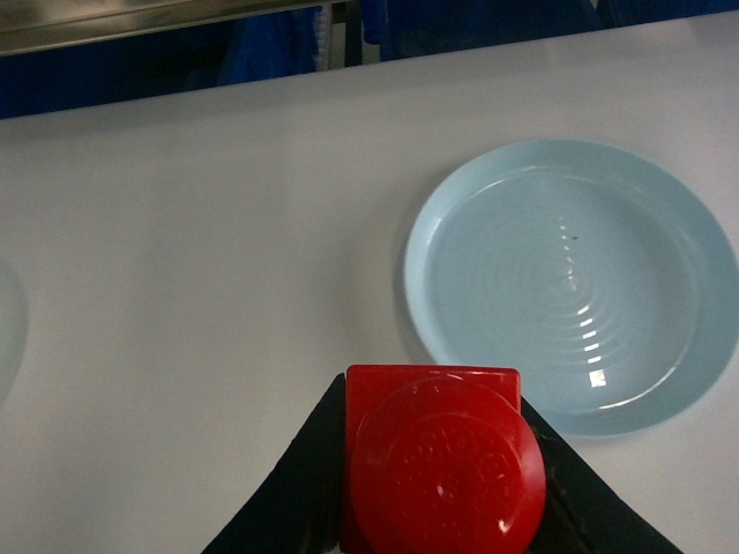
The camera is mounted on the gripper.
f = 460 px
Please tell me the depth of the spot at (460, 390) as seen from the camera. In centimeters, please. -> approximately 7.0 centimetres
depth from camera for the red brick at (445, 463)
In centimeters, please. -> approximately 6.2 centimetres
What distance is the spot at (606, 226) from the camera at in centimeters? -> approximately 28.4 centimetres
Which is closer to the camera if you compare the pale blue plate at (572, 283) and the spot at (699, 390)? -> the spot at (699, 390)
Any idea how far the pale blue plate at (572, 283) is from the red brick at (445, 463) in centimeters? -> approximately 23.6 centimetres
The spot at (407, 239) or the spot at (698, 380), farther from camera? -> the spot at (407, 239)
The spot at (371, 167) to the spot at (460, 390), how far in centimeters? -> approximately 27.3 centimetres
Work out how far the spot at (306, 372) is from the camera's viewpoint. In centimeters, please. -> approximately 26.9 centimetres
